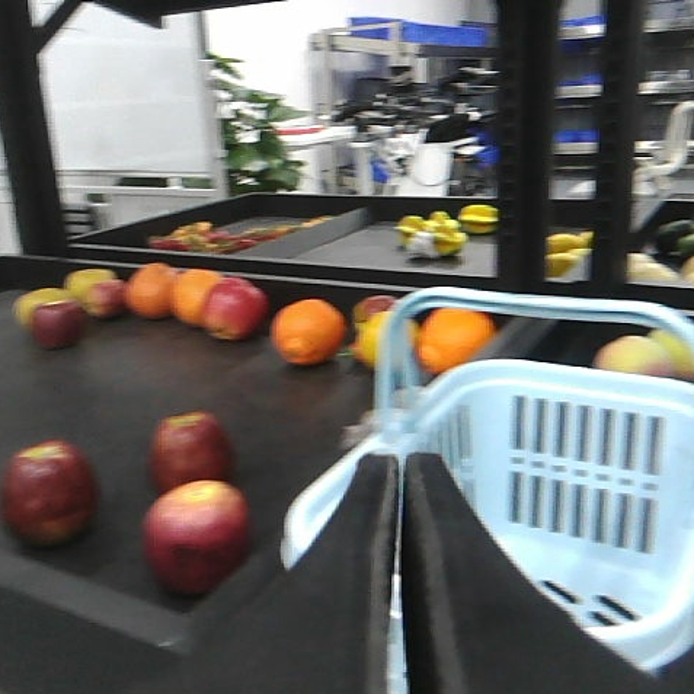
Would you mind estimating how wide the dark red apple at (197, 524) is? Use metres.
0.078
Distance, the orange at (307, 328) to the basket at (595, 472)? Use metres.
0.510
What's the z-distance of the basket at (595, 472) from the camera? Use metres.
0.534
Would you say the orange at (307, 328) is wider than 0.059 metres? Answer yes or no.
yes
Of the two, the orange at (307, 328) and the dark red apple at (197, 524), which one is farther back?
orange
